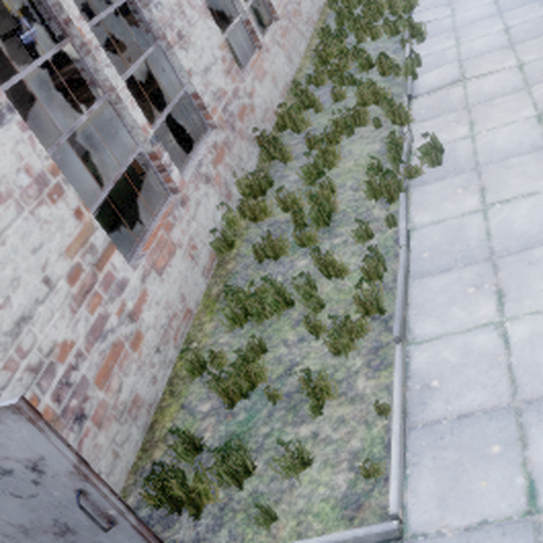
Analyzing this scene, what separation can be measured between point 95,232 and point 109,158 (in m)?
2.89

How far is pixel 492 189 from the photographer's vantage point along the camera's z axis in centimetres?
787

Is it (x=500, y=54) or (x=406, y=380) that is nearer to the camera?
(x=406, y=380)

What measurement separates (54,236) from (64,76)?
2136 cm

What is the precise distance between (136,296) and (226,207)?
2.88m

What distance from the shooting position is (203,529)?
6160mm

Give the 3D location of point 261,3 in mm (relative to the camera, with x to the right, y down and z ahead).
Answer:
(-221, -6277, 14959)

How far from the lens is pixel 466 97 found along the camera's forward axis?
10275 mm

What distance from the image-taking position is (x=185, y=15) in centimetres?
1071

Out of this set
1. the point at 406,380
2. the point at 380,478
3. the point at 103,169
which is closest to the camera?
the point at 380,478

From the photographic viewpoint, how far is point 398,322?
6695 millimetres

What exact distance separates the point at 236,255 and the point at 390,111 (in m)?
3.47

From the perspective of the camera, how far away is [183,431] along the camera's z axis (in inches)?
264

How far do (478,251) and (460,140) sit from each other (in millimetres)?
2759

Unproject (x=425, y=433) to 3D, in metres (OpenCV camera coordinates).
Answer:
(1.35, 1.37, 5.70)

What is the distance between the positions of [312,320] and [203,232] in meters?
2.65

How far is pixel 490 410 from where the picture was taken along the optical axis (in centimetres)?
552

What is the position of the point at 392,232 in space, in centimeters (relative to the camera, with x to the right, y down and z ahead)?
(156, -51, 824)

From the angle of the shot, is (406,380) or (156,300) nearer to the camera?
(406,380)

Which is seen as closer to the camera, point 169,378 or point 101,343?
point 101,343

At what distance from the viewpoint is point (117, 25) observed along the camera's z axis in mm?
32060

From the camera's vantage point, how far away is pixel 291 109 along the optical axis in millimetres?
12485

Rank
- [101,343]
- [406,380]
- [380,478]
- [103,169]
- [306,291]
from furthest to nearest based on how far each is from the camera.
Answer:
[103,169] > [306,291] > [101,343] > [406,380] > [380,478]
